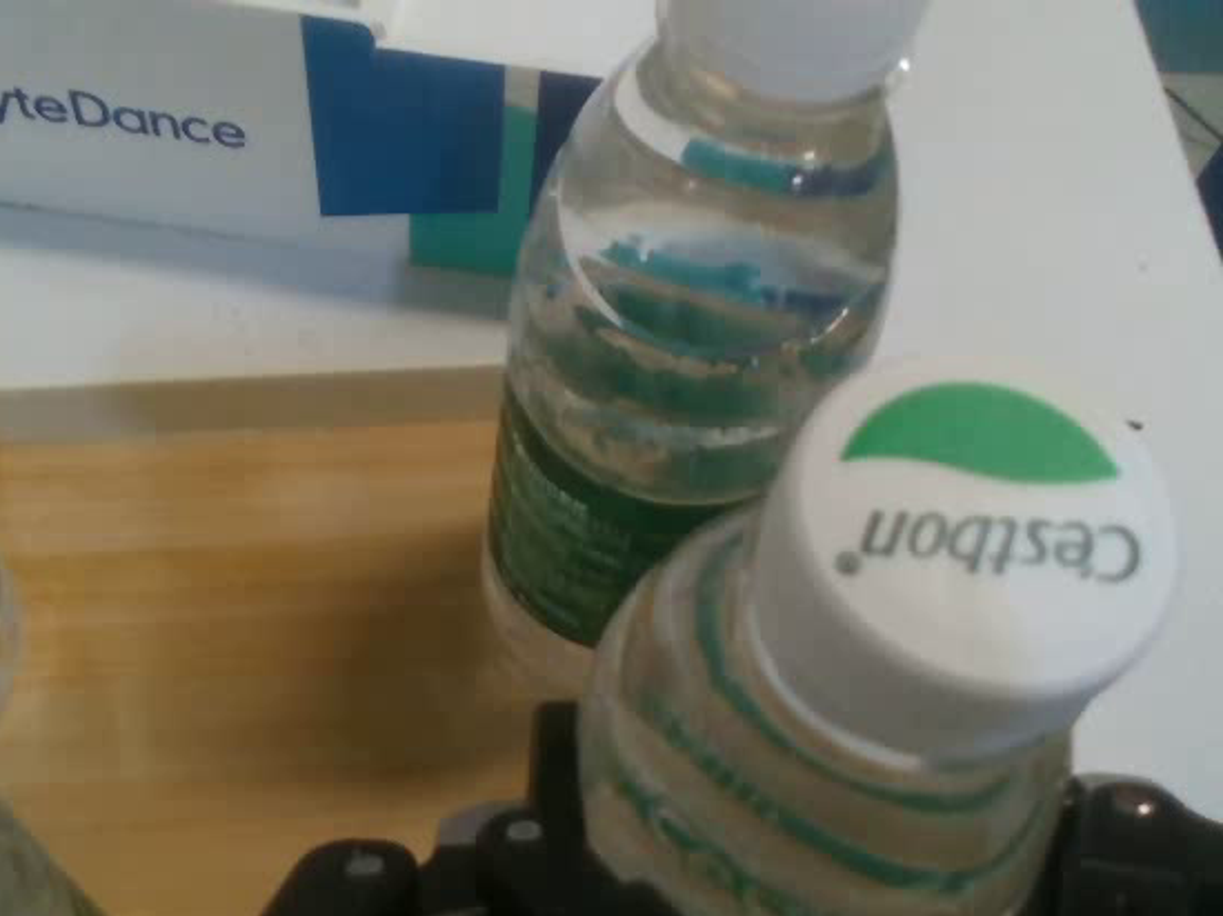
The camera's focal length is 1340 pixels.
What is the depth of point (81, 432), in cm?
33.1
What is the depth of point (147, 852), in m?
0.283
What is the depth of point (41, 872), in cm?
17.0
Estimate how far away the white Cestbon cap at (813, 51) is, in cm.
15.8
